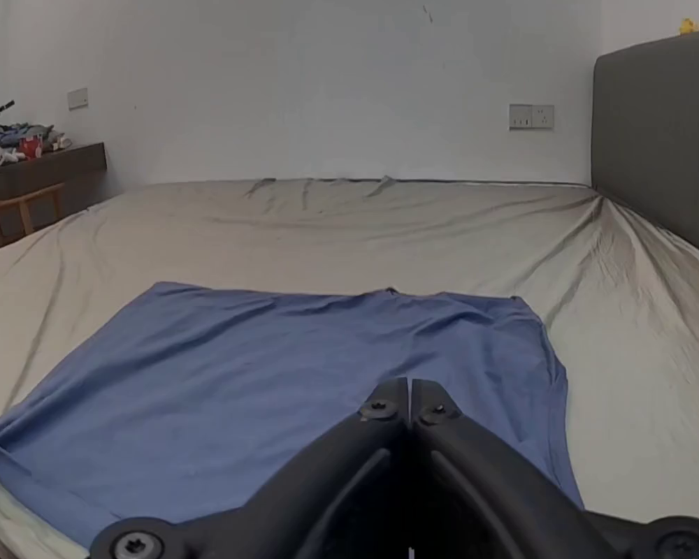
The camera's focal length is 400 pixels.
Give me the direct distance from pixel x=212, y=218 to pixel x=515, y=373. [mm] Digits only.

971

Compute the depth of pixel x=154, y=495 in camera coordinates. [mm] Digits only.

320

Is it pixel x=558, y=356 or pixel x=550, y=297 that's closer to the camera?

pixel x=558, y=356

Tell me if pixel x=656, y=218 is farther away than pixel x=212, y=218.

No

distance camera pixel x=149, y=100
[mm] Digits only.

1569

